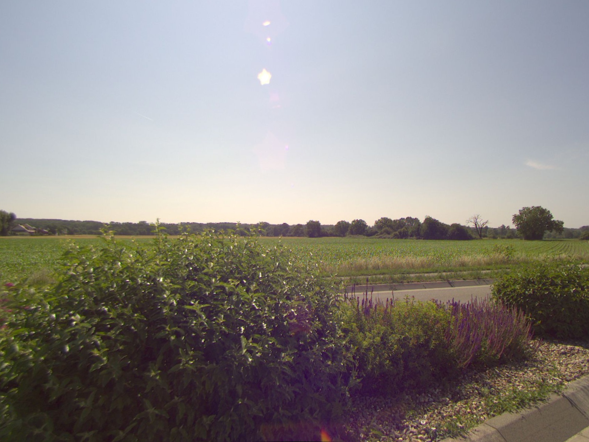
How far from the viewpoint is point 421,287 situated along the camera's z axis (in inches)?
401

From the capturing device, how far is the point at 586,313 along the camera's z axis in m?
4.81

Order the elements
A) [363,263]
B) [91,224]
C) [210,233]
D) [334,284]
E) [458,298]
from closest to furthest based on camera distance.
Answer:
[91,224] → [210,233] → [458,298] → [334,284] → [363,263]

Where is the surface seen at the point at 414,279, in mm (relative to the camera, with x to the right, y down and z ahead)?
(3598, 1674, 10842)

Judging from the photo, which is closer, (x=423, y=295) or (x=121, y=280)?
(x=423, y=295)

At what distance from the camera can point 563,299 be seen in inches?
192

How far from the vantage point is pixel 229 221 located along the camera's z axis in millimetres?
2584

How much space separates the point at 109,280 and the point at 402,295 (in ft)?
29.1

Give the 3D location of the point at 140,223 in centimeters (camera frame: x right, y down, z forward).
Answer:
(-95, 1, 224)

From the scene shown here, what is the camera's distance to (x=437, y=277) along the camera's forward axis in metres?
11.2

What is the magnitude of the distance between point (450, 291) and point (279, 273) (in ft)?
25.8

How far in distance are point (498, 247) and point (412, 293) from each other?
49.2 ft

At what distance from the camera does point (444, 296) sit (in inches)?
338

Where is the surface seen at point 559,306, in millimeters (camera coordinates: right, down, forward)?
(3595, 1114, 4867)

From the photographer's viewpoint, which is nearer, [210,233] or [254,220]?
[210,233]

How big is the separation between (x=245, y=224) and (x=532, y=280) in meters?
4.57

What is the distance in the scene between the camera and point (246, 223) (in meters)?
2.81

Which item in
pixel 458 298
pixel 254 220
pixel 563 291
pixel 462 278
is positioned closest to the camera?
pixel 254 220

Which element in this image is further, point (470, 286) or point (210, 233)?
point (470, 286)

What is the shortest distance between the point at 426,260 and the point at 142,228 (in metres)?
16.3

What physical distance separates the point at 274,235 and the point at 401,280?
344 inches

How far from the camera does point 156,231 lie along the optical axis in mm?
2187

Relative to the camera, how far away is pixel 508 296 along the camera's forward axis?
17.6ft
